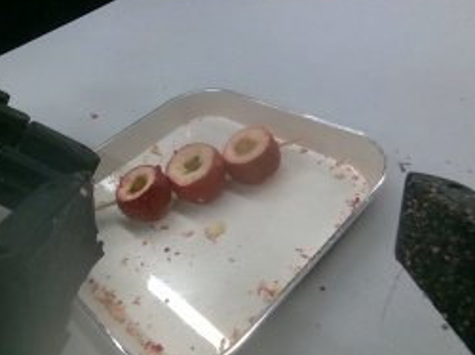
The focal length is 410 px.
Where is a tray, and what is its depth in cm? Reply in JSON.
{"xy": [196, 272], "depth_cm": 18.2}
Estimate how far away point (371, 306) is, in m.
0.156
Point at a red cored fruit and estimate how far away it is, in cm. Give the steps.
Location: (196, 168)
Endpoints: (171, 182), (223, 164)
Size in pixels = √((223 − 171)² + (182 − 164)²) = 55 px
Actual size ≈ 2.7 cm
Depth = focal length × actual size / size in pixels = 410 × 2.7 / 55 = 20.1 cm
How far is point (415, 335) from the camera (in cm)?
14.4
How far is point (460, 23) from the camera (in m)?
0.305
